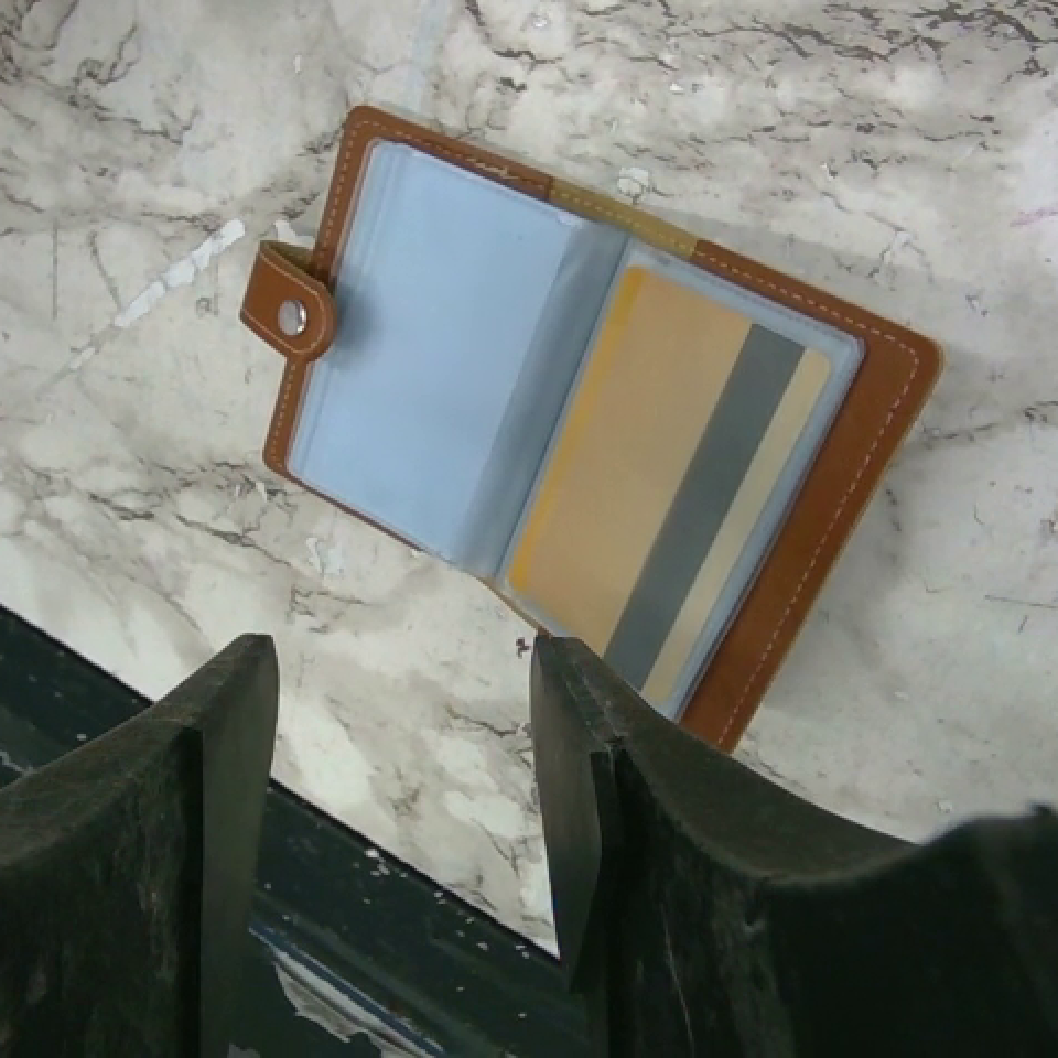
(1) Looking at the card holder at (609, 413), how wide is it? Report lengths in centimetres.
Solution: approximately 9.7 centimeters
